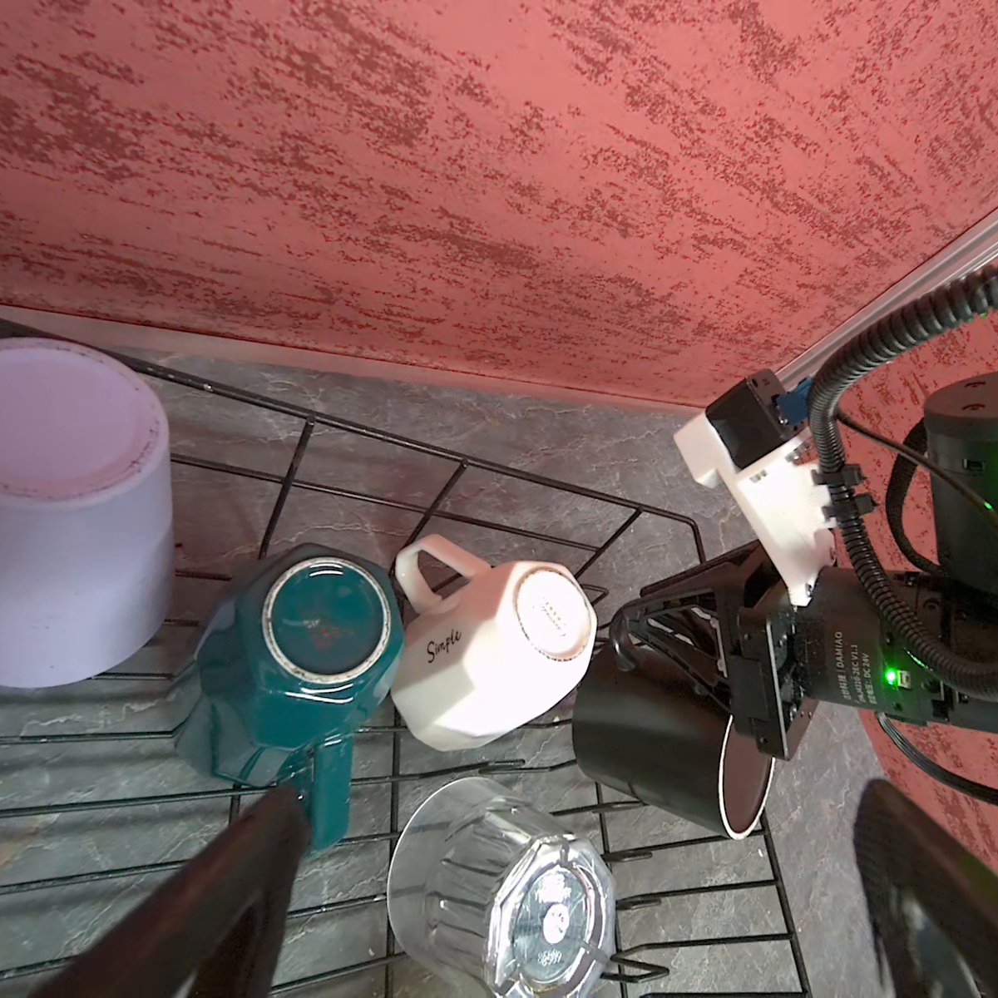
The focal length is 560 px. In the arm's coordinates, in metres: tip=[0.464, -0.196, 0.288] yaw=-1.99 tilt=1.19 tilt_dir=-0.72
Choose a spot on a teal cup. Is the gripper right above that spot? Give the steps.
Teal cup: pixel (296, 639)
Where the gripper would land: (237, 896)
Error right in the image ≈ -0.028 m (measured parallel to the ground, though from here the point appears right of the landing spot)
Error up in the image ≈ 0.067 m
Image right, in the arm's axes = (cos(yaw), sin(yaw)) = (cos(-1.99), sin(-1.99)) = (-0.407, -0.913)
Image up, in the arm's axes = (-sin(yaw), cos(yaw)) = (0.913, -0.407)
Move = error right × image right + error up × image up = -0.028 × (-0.407, -0.913) + 0.067 × (0.913, -0.407) = (0.073, -0.002) m
Target = tip + move = (0.464, -0.196) + (0.073, -0.002) = (0.537, -0.198) m
Length of the move = √(0.073² + (-0.002)²) = 0.073 m
Lined up (within 0.02 m)? 0.073 ≥ 0.02, so no
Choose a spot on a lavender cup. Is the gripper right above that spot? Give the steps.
Lavender cup: pixel (37, 518)
Where the gripper would land: (237, 896)
Error right in the image ≈ -0.108 m
Error up in the image ≈ 0.081 m
Image right, in the arm's axes = (cos(yaw), sin(yaw)) = (cos(-1.99), sin(-1.99)) = (-0.407, -0.913)
Image up, in the arm's axes = (-sin(yaw), cos(yaw)) = (0.913, -0.407)
Move = error right × image right + error up × image up = -0.108 × (-0.407, -0.913) + 0.081 × (0.913, -0.407) = (0.118, 0.066) m
Target = tip + move = (0.464, -0.196) + (0.118, 0.066) = (0.582, -0.130) m
Length of the move = √(0.118² + 0.066²) = 0.135 m
Lined up (within 0.02 m)? 0.135 ≥ 0.02, so no
